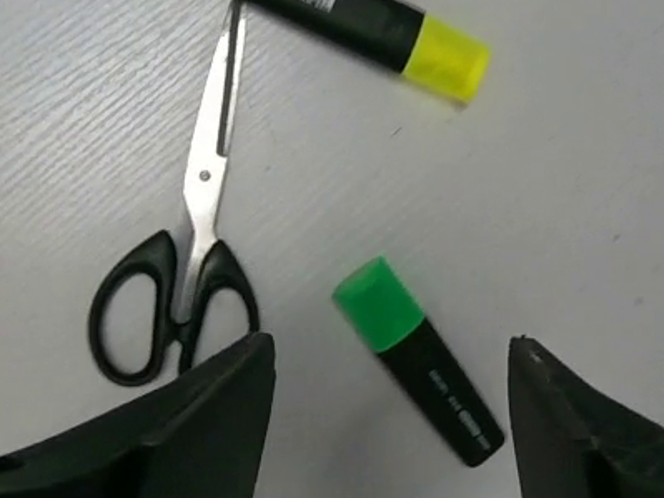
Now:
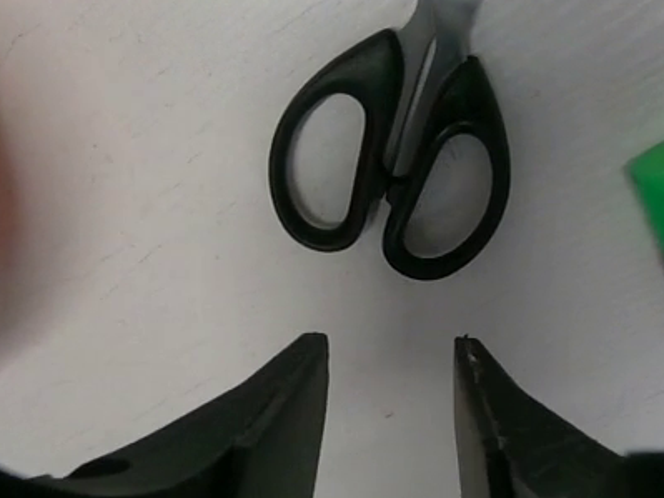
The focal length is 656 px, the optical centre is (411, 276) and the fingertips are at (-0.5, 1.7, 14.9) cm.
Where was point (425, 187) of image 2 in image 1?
[202, 327]
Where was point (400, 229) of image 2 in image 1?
[189, 358]
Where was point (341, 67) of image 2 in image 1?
[137, 254]
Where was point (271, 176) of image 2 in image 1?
[90, 337]
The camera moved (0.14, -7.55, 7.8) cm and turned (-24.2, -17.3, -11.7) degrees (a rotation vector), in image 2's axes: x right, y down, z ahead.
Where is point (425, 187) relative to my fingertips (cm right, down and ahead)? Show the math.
Match in image 1: (202, 327)
Lens distortion: small
Without the rotation = (202, 327) rotated by (24.2, 17.3, 11.7) degrees = (425, 20)
Parallax in y = 20 - 187 = -167 px
Pixels from centre = 20 - 276 = -256 px
Depth = (focal length * move down - pixels from centre * move ahead) / parallax = (656 * (-7.55) - (-256) * 7.8) / (-167) = (-4952.8 - (-1996.8)) / (-167) = -2956 / (-167) = 17.7 cm
Right of the camera = (x - centre x) * depth / focal length = (425 - 411) * 17.7 / 656 = 0.4 cm
Down from the camera = (y - centre y) * depth / focal length = (187 - 276) * 17.7 / 656 = -2.4 cm
Offset = (right, down, depth) - fingertips = (0.4, -2.4, 17.7) - (-0.5, 1.7, 14.9) = (0.9, -4.1, 2.8) cm
Between the fingers? no
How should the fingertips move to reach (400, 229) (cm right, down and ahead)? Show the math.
Match in image 1: (189, 358)
Lens distortion: small
Without the rotation = (189, 358) rotated by (24.2, 17.3, 11.7) degrees = (408, 50)
Parallax in y = 50 - 229 = -179 px
Pixels from centre = 50 - 276 = -226 px
Depth = (focal length * move down - pixels from centre * move ahead) / parallax = (656 * (-7.55) - (-226) * 7.8) / (-179) = (-4952.8 - (-1762.8)) / (-179) = -3190 / (-179) = 17.8 cm
Right of the camera = (x - centre x) * depth / focal length = (400 - 411) * 17.8 / 656 = -0.3 cm
Down from the camera = (y - centre y) * depth / focal length = (229 - 276) * 17.8 / 656 = -1.3 cm
Offset = (right, down, depth) - fingertips = (-0.3, -1.3, 17.8) - (-0.5, 1.7, 14.9) = (0.2, -3.0, 2.9) cm
Between the fingers? no
